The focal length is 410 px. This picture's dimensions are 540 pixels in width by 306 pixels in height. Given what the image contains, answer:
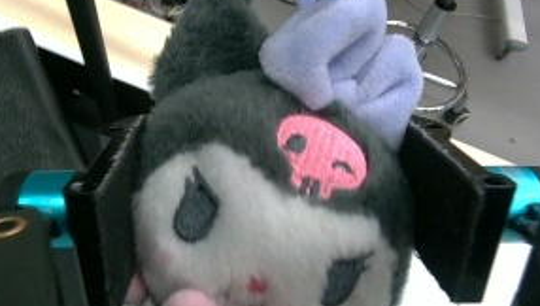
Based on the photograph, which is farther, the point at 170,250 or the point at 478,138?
the point at 478,138

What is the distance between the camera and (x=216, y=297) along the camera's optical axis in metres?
0.08

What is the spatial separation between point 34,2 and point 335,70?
0.972ft

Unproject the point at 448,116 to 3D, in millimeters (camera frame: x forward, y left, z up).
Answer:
(1152, -479, 98)

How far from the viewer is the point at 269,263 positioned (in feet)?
0.26

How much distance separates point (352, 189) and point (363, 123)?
0.057 feet

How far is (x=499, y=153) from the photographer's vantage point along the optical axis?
3.815 feet

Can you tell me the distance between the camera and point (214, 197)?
0.270 ft

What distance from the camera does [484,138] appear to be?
3.877 ft

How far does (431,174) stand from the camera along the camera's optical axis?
0.09m

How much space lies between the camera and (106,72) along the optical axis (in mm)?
210

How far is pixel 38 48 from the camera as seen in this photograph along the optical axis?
0.23 meters

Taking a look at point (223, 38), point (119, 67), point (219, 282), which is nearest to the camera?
point (219, 282)

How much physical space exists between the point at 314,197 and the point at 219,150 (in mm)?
21

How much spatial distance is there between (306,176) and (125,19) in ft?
0.93

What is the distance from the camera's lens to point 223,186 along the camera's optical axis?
82mm

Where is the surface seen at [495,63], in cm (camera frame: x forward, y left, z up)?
(136.7, -71.2, 28.3)

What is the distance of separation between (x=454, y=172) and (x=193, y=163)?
53mm

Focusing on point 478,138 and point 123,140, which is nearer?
point 123,140

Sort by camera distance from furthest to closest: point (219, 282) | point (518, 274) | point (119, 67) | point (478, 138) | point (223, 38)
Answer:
point (478, 138) > point (119, 67) > point (518, 274) > point (223, 38) > point (219, 282)

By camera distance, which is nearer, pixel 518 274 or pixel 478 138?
pixel 518 274

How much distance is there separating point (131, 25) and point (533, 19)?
164.3 cm

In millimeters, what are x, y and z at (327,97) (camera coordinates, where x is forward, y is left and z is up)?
(94, -13, 12)
